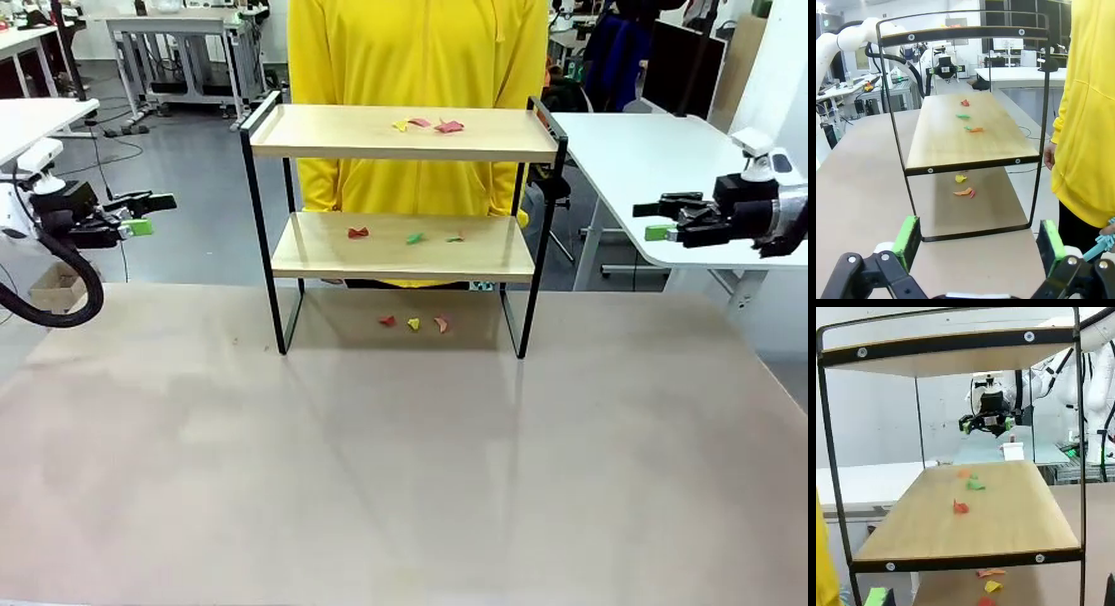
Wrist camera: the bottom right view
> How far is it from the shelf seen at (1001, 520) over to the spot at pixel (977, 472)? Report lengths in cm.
It comes to 23.0 centimeters.
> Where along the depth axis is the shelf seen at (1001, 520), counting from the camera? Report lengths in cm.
Somewhere near 39.0 centimeters.
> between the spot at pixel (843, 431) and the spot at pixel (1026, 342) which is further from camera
The spot at pixel (843, 431), I'd say.
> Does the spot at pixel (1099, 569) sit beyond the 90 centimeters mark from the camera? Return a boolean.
False
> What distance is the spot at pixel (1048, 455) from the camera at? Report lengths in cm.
The spot at pixel (1048, 455) sits about 211.3 centimeters away.
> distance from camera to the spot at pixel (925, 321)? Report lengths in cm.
That's 353.3 centimeters.
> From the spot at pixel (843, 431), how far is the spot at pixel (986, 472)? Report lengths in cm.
Estimated: 224.8 centimeters.
